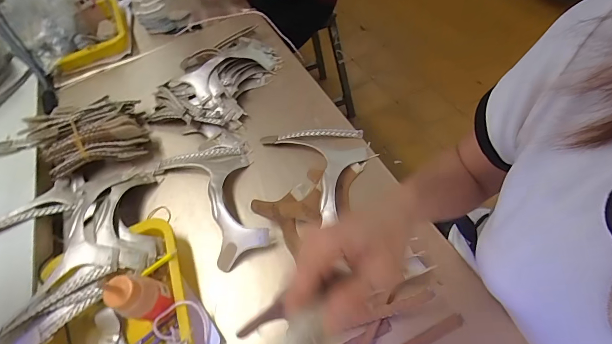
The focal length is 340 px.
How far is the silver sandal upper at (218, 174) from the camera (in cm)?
56.4
